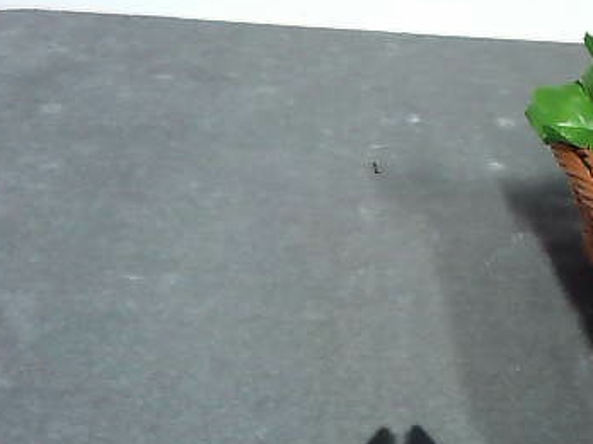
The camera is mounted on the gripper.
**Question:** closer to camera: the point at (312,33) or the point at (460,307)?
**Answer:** The point at (460,307)

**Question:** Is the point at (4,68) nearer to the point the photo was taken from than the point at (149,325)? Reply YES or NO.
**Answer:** NO

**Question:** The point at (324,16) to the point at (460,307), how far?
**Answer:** 436 millimetres

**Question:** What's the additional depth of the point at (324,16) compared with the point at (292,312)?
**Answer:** 370 millimetres

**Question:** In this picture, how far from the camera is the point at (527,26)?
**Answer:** 711 millimetres

